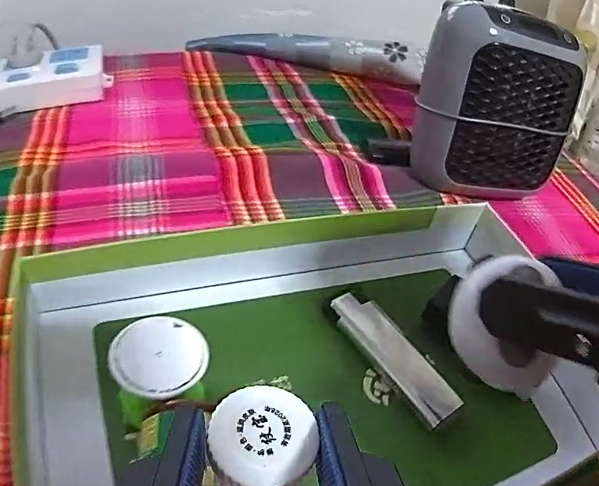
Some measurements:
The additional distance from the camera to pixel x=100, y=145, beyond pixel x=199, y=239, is 0.10m.
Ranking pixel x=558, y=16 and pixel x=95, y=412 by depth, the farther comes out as pixel x=558, y=16.
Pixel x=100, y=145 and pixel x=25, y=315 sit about 0.17m from each other.
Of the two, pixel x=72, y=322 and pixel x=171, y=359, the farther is pixel x=72, y=322.
